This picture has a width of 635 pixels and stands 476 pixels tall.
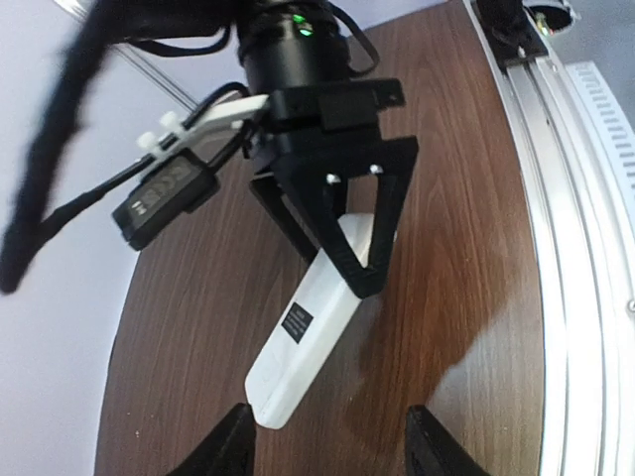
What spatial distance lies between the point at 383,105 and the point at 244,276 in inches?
12.80

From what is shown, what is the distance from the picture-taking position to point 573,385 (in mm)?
181

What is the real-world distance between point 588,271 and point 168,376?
0.516 meters

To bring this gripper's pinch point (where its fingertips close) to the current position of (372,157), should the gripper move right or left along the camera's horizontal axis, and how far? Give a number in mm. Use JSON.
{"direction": "right", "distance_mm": 19}

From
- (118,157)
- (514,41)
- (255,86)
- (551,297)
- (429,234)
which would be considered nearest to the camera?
(255,86)

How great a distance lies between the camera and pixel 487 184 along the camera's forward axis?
11.31 inches

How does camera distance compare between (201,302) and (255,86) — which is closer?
(255,86)

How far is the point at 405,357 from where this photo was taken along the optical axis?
0.265m

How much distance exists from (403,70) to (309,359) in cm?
42.5

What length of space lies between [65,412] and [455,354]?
0.699 metres

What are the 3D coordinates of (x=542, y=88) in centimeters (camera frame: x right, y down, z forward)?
(24.0, -17.7, 28.9)

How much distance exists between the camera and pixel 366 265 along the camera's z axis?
6.48 inches

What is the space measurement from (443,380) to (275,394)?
0.480 feet

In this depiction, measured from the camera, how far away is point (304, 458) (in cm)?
27.0

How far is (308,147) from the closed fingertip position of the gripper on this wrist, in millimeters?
101

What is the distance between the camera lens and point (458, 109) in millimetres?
343

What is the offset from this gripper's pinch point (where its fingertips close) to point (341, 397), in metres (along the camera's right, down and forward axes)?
(0.013, 0.081, 0.187)

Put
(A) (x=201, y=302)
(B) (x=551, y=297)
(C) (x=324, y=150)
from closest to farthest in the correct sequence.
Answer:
(C) (x=324, y=150)
(B) (x=551, y=297)
(A) (x=201, y=302)

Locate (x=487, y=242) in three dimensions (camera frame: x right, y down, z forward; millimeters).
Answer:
(140, -5, 267)

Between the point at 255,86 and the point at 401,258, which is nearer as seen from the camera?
the point at 255,86

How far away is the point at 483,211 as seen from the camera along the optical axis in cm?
28.0

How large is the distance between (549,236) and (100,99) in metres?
0.884

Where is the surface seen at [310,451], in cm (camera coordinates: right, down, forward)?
(-1.5, 18.9, 27.0)

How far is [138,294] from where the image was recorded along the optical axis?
0.577 m

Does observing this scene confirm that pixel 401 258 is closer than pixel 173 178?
No

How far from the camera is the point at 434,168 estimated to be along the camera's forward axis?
1.082 feet

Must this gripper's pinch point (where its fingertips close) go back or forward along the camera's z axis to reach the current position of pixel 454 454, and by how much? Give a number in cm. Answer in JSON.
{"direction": "back", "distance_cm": 3.0}
